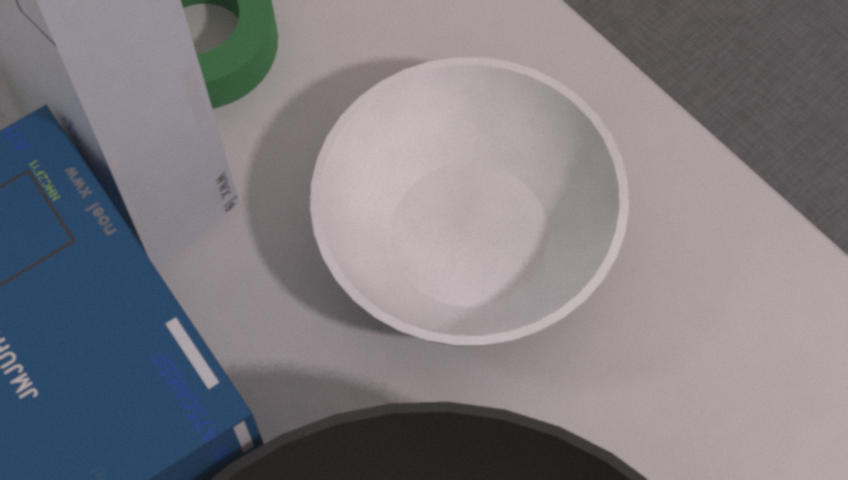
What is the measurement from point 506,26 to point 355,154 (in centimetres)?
8.3

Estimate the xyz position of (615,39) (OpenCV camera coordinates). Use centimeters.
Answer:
(17.9, -18.7, 158.3)

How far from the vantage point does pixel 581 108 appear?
0.55 meters

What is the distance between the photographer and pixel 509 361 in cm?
55.4

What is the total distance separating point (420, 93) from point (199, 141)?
82 millimetres

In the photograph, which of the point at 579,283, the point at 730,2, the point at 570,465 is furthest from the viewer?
the point at 730,2

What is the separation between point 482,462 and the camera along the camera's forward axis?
1.614ft

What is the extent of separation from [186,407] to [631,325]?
166 mm

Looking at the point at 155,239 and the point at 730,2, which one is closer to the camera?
the point at 155,239

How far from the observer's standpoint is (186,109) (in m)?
0.51

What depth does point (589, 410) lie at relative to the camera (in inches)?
21.51

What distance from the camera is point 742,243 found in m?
0.57

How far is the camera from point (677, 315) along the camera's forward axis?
559 millimetres

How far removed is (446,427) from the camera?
18.92 inches

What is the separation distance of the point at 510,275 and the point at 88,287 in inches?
5.93

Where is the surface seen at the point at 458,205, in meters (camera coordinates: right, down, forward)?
(0.012, -0.012, 0.573)

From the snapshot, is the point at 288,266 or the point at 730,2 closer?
the point at 288,266

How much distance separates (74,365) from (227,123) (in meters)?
0.15

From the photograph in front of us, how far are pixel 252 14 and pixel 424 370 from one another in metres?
0.14

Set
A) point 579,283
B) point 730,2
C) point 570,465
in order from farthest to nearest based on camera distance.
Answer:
point 730,2, point 579,283, point 570,465

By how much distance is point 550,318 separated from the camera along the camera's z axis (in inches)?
20.62

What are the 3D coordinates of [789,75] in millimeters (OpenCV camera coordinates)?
(337, -152, 1563)
